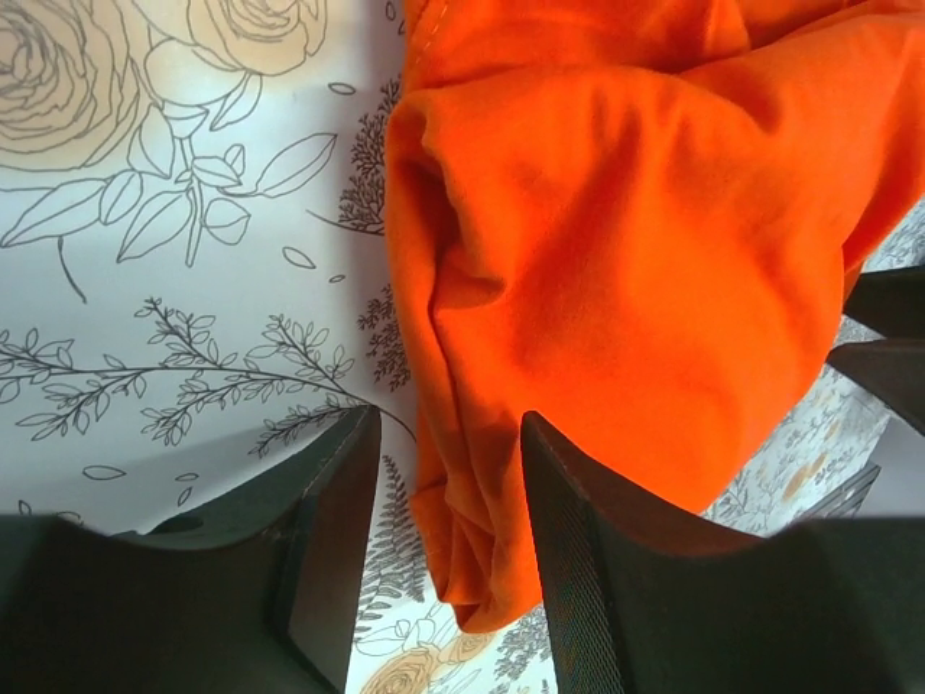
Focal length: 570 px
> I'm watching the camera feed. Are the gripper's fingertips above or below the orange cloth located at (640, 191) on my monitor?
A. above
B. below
B.
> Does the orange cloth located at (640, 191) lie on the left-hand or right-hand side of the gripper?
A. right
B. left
A.
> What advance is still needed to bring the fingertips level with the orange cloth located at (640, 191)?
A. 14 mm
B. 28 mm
B.
